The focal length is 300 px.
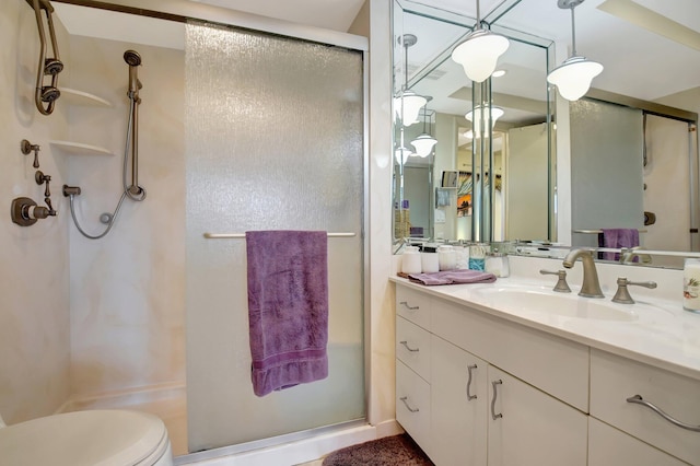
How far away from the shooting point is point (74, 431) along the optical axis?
2.63ft

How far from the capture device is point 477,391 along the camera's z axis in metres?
0.96

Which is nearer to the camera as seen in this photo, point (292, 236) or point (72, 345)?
point (292, 236)

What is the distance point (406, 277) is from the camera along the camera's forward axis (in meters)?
1.44

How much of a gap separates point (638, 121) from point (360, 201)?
42.3 inches

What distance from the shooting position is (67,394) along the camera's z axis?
171 centimetres

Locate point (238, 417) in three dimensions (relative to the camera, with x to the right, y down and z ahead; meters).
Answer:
(-0.49, 0.82, 1.31)

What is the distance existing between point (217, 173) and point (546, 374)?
4.31 feet

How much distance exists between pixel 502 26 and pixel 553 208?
0.99 m

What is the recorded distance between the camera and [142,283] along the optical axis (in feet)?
6.22

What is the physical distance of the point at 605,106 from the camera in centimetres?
111

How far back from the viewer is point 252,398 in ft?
4.36

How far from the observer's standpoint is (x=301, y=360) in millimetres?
1285

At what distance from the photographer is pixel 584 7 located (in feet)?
3.84

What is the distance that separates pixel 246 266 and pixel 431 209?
1.09 meters

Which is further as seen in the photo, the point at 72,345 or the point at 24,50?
the point at 72,345

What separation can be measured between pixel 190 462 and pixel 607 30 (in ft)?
7.77

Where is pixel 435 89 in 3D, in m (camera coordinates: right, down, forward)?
(0.50, -0.84, 1.72)

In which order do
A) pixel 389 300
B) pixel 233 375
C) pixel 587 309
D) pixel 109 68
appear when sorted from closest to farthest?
pixel 587 309
pixel 233 375
pixel 389 300
pixel 109 68

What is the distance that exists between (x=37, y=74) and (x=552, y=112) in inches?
90.3

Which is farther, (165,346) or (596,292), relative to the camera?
(165,346)

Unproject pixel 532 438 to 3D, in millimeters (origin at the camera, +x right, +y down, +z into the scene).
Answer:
(477, 537, 776)

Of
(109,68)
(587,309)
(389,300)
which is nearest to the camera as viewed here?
(587,309)
